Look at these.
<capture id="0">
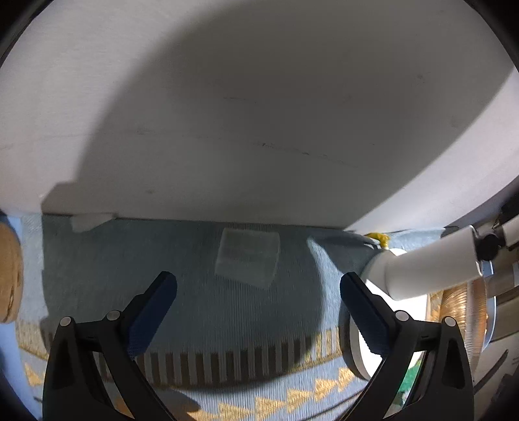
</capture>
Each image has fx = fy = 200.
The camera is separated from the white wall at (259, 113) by 5.7 centimeters.
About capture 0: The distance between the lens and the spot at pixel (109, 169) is 6.9 centimeters.
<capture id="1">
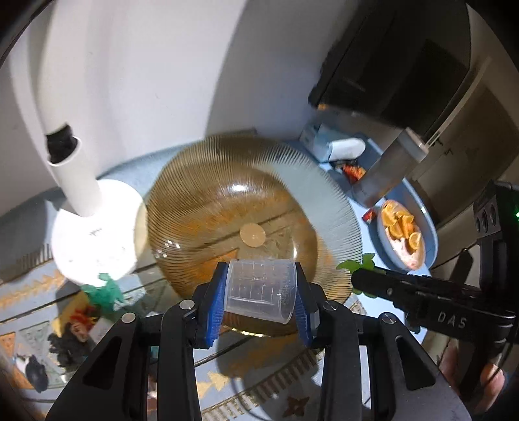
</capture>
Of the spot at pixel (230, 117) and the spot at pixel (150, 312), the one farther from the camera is the spot at pixel (230, 117).
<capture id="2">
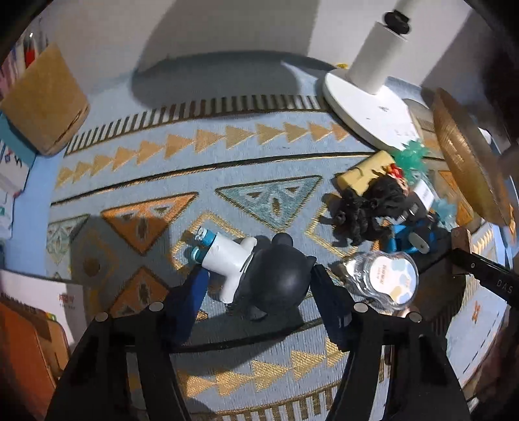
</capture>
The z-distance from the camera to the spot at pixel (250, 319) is 11.6 centimeters.
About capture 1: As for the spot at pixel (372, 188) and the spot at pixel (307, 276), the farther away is the spot at pixel (372, 188).
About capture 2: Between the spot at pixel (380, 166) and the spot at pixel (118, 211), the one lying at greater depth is the spot at pixel (380, 166).
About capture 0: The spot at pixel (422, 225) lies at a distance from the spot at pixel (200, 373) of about 30.6 centimeters.
